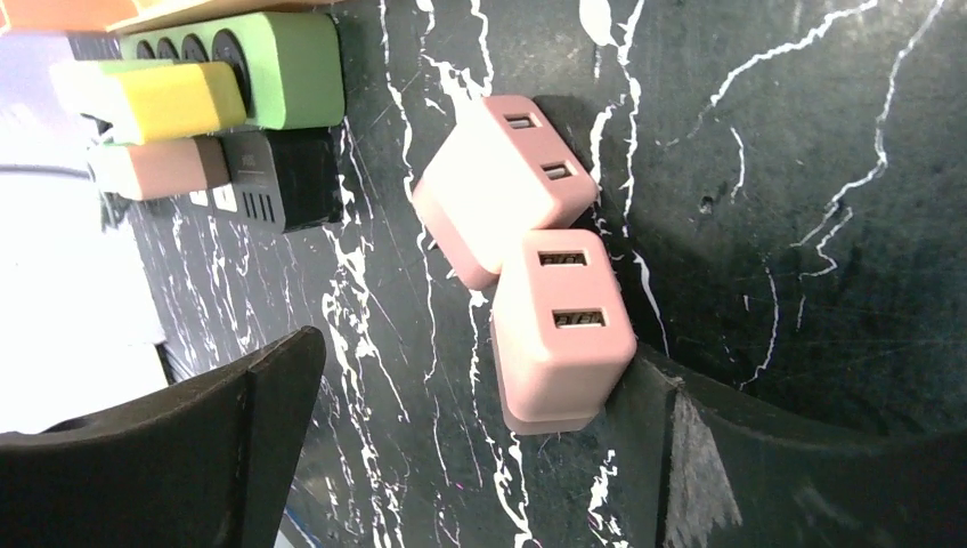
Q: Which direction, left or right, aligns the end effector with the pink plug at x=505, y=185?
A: Right
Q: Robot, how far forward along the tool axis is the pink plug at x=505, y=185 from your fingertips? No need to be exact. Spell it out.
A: Two centimetres
